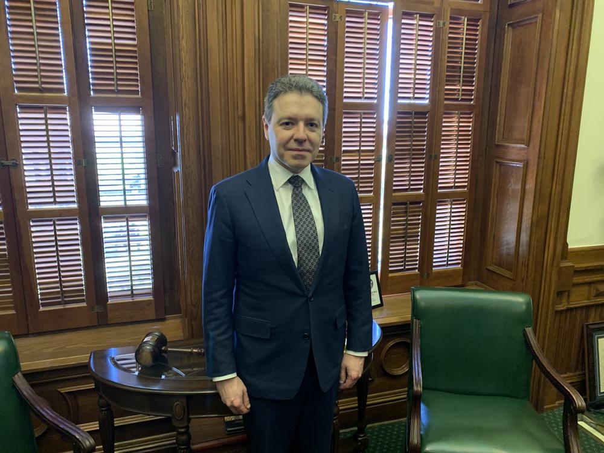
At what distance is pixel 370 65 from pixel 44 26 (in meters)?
1.37

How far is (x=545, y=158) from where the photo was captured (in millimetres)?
2090

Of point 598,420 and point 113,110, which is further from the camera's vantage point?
point 598,420

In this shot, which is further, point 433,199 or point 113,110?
point 433,199

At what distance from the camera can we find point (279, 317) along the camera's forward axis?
3.89 feet

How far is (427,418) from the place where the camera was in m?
1.63

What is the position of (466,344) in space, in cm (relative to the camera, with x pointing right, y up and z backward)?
(68, -48, -182)

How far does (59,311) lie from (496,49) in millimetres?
2443

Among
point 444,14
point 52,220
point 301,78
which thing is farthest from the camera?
point 444,14

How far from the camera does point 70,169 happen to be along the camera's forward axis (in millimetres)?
1819

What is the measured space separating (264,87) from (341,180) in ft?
2.17

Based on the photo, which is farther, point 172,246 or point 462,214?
point 462,214

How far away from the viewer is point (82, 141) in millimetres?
1805

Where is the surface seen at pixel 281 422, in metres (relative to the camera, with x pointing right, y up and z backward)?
(-0.06, -0.56, -1.26)

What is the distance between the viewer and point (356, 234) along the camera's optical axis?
1.32 meters

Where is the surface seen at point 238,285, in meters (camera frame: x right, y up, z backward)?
(-0.18, -0.16, -1.22)

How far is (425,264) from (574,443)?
110cm

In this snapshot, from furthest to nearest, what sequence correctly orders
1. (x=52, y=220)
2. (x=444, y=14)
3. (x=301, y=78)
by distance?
(x=444, y=14), (x=52, y=220), (x=301, y=78)

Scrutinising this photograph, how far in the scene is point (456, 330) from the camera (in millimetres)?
1825

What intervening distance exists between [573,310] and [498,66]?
136 cm

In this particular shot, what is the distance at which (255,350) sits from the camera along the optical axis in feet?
3.94

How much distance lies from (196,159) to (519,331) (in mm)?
1458

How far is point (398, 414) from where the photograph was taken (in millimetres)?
2312
